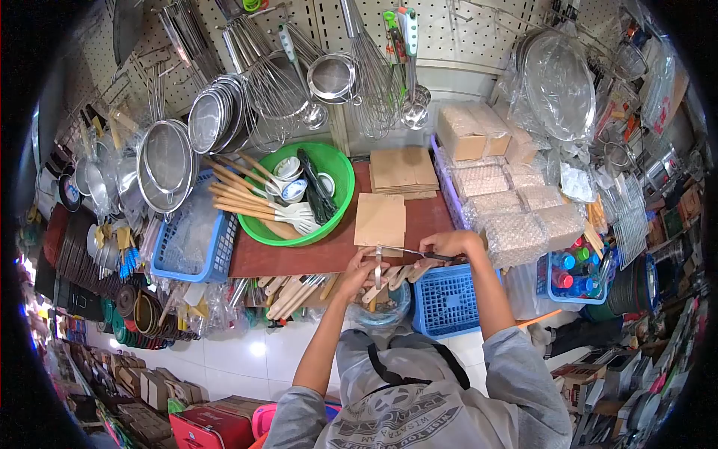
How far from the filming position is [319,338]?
410mm

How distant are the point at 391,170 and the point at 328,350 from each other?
54.9 cm

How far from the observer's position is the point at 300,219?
635 mm

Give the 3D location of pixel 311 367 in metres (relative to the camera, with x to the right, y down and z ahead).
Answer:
(-0.108, 0.270, 0.371)

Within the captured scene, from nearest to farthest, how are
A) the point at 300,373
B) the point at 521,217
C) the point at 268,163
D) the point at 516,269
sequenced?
the point at 300,373
the point at 521,217
the point at 268,163
the point at 516,269

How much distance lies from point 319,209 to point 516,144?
22.60 inches

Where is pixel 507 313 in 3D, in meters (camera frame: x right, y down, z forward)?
(0.268, 0.167, 0.361)

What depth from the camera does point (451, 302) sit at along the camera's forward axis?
1.028m

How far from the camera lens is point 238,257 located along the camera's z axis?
25.76 inches

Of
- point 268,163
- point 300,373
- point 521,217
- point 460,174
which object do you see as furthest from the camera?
point 268,163

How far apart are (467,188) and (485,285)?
247mm

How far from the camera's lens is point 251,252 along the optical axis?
660 mm

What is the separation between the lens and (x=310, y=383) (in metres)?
0.344

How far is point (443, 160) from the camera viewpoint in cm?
58.9

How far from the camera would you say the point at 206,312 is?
863 mm

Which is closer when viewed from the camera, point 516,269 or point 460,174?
point 460,174

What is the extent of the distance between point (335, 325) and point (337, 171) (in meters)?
0.432

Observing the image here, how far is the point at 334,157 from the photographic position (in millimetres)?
651

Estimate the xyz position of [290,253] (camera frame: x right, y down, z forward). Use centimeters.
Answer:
(-22.9, 8.1, 65.3)

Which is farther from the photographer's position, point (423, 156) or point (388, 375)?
point (423, 156)

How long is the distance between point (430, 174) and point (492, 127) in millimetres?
272

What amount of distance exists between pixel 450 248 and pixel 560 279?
1.923 feet
